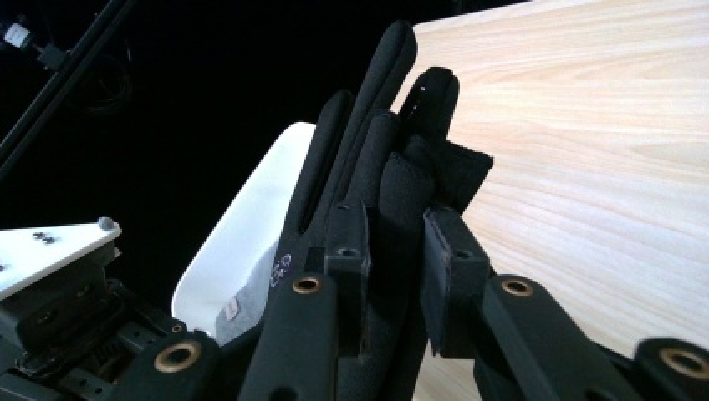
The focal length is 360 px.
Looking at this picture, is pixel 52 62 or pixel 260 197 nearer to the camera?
pixel 260 197

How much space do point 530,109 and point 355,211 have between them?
0.315 metres

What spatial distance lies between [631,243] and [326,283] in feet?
0.818

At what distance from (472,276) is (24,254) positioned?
0.683 feet

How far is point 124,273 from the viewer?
992 millimetres

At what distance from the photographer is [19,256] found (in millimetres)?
172

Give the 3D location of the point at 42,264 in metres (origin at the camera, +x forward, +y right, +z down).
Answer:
(0.170, -0.146, 0.030)

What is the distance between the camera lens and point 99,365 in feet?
0.637

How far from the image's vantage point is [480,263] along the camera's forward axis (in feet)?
0.232

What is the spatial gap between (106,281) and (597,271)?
0.306 m

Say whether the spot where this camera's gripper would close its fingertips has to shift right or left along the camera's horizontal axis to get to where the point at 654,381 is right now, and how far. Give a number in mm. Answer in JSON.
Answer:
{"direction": "right", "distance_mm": 34}

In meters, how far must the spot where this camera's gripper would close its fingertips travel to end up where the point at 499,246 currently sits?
0.216

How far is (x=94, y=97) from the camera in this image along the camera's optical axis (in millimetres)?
857

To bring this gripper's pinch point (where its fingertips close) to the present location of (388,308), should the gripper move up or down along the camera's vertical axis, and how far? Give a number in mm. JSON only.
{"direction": "down", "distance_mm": 21}

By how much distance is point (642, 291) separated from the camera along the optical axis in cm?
21.8

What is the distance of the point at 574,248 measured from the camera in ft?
0.842

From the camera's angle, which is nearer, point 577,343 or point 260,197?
point 577,343

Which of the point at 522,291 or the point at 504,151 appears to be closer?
the point at 522,291

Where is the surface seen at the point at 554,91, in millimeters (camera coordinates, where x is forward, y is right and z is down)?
(336, 186, -102)

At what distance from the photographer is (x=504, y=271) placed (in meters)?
0.283

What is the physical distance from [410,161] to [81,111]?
3.345 ft

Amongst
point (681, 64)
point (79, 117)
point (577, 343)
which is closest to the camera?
point (577, 343)

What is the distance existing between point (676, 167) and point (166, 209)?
1.072 meters

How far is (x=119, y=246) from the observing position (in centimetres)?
97.0

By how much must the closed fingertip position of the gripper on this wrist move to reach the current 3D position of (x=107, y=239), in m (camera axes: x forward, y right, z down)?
(0.078, -0.138, 0.014)

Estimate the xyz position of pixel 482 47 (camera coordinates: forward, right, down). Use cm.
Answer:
(44.2, 15.7, -18.7)

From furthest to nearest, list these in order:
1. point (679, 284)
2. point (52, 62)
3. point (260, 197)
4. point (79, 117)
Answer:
point (79, 117) → point (52, 62) → point (260, 197) → point (679, 284)
